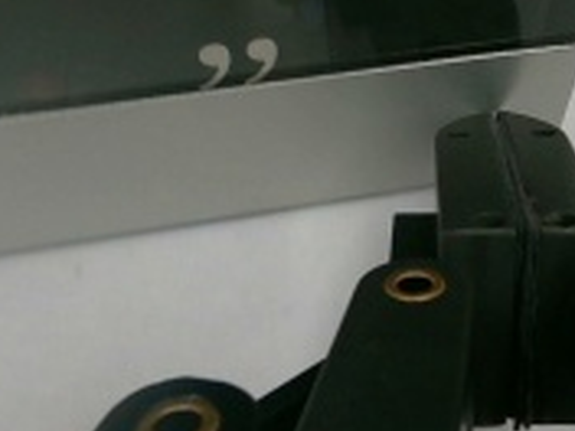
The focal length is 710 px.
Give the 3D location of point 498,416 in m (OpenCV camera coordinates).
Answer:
(0.026, 0.025, 0.086)

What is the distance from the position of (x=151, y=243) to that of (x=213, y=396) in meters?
0.104

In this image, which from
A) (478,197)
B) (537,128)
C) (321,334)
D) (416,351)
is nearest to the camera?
(416,351)

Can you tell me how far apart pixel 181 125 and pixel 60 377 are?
0.073 meters

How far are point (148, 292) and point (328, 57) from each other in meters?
0.080

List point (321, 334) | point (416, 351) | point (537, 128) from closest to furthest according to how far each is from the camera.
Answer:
1. point (416, 351)
2. point (537, 128)
3. point (321, 334)

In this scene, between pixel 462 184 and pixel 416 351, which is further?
pixel 462 184

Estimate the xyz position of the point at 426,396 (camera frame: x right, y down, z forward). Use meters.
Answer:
(0.012, 0.016, 0.060)

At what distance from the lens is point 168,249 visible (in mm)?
166

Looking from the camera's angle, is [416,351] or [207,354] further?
[207,354]

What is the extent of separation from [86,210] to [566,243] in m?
0.099

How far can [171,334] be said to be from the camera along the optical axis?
0.530ft

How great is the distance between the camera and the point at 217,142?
4.92 inches

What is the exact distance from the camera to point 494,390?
0.085 meters

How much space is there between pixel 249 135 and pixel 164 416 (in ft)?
0.220

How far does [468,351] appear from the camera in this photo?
0.065 meters

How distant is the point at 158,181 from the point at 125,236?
35 millimetres

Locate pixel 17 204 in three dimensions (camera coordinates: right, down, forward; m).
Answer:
(-0.047, -0.002, 0.139)

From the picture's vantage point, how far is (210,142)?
0.125 m

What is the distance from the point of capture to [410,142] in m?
0.133

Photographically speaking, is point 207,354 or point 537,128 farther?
point 207,354

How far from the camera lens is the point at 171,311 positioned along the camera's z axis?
0.531 ft

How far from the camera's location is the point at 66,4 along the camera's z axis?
3.68 inches
